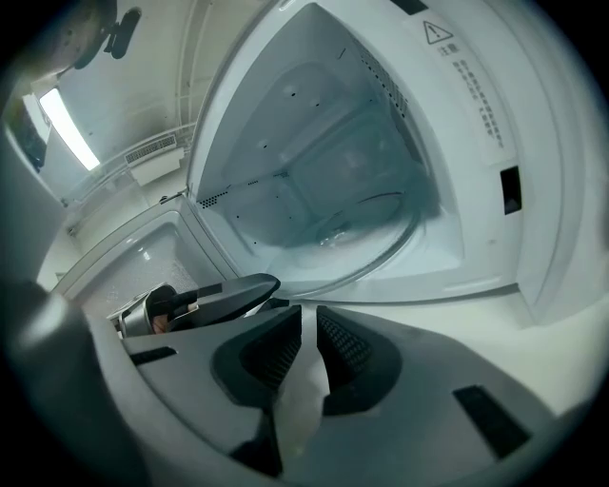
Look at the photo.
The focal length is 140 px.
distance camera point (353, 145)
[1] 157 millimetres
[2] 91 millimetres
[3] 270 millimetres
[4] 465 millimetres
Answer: 3
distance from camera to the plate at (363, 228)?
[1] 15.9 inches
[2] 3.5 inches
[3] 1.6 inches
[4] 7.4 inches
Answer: 4
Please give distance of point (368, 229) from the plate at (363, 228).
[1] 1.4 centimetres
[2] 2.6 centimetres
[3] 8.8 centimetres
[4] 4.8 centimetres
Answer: 1
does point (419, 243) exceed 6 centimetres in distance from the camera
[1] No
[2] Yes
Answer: 2
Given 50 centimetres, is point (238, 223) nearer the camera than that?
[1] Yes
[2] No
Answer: 1
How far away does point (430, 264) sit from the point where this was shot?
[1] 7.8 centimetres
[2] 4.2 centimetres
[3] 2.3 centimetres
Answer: 1
